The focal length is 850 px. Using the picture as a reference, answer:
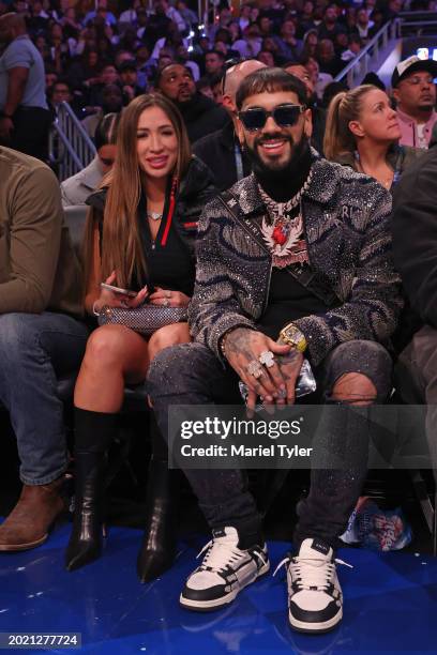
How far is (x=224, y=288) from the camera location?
262cm

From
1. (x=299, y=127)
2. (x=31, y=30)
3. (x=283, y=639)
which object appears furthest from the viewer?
(x=31, y=30)

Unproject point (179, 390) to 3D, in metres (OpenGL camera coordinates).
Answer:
(-0.11, -0.18, -2.42)

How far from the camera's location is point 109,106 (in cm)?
888

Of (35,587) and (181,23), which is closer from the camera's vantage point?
(35,587)

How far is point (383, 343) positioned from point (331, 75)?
10079 mm

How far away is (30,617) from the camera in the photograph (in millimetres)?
2270

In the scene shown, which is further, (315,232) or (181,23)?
(181,23)

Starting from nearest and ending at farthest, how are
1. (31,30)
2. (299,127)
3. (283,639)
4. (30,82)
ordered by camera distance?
1. (283,639)
2. (299,127)
3. (30,82)
4. (31,30)

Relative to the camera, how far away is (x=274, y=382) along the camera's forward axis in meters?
2.31

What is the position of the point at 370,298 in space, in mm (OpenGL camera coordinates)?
(443, 86, -2484)

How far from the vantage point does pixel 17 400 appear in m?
2.77

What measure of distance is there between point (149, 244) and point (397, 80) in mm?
2168

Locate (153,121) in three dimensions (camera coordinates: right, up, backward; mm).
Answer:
(-231, 736, -3033)

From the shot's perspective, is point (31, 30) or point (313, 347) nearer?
point (313, 347)

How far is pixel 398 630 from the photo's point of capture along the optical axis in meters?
2.14

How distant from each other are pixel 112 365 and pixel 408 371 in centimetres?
90

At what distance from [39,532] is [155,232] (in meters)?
1.11

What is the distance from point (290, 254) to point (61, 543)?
3.90ft

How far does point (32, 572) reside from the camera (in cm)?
255

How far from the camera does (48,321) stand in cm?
288

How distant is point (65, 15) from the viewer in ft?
42.8

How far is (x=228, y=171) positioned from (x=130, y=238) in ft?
3.38
